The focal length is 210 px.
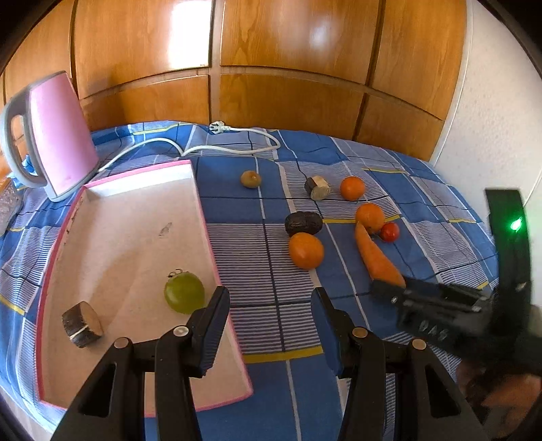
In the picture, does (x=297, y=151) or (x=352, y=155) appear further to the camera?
(x=352, y=155)

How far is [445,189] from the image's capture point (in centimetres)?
40.5

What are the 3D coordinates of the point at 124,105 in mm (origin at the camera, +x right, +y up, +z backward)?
(-349, 316, -336)

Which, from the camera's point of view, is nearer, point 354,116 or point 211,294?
point 211,294

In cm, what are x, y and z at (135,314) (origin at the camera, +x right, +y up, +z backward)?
(-11.6, -6.8, -14.5)

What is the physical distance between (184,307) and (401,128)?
2.316 ft

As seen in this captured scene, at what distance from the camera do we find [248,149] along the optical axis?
35.3cm

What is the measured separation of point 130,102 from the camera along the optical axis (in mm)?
337

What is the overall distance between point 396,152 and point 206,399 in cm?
68.6

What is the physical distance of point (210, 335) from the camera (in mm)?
79

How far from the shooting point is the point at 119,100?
0.321m

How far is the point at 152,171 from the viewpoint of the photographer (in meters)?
0.260

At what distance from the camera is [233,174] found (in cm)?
30.3

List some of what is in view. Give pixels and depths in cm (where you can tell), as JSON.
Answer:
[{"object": "small brown kiwi-like fruit", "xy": [251, 179], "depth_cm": 28.1}, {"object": "pink-edged white tray", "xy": [199, 218]}, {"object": "round green fruit", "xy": [184, 292], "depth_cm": 14.2}, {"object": "short brown wooden slice", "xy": [82, 324]}, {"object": "dark wrinkled avocado-like fruit", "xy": [303, 223], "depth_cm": 20.9}, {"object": "small red tomato", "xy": [390, 231], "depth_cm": 23.4}]

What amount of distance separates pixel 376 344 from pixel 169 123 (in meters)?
0.528

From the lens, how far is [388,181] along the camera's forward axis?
1.194 ft

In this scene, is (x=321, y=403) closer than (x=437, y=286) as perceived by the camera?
Yes

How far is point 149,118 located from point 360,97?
21.23 inches
